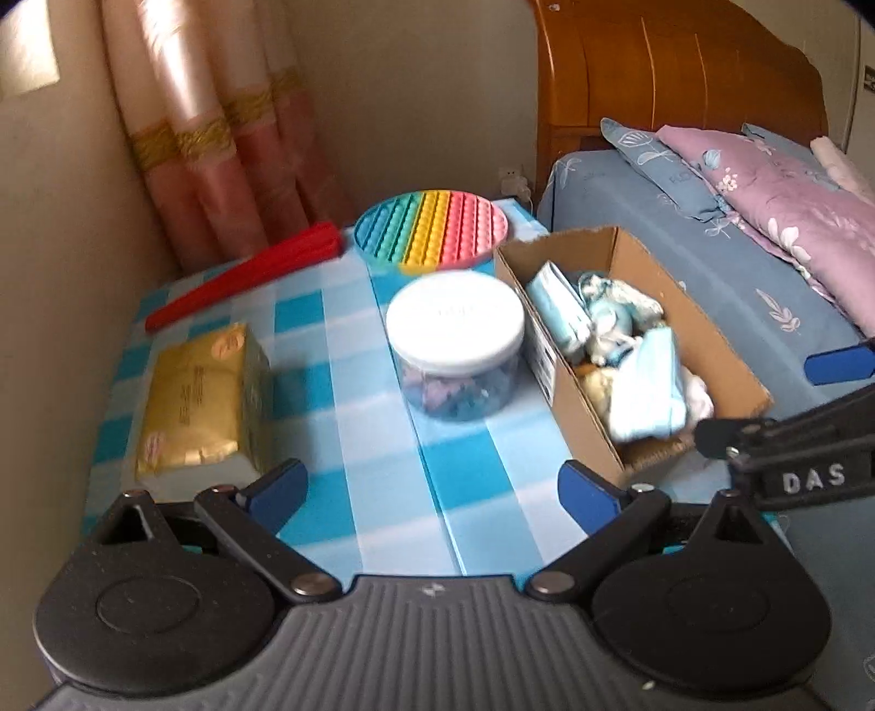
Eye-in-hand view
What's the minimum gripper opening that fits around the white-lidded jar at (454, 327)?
Maybe 8.8 centimeters.
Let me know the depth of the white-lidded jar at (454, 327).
The white-lidded jar at (454, 327) sits about 27.8 centimeters away.
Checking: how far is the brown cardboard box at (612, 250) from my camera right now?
Roughly 37.5 centimeters from the viewpoint.
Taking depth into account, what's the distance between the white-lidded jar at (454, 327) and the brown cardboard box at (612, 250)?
Estimated: 21.4 centimeters.
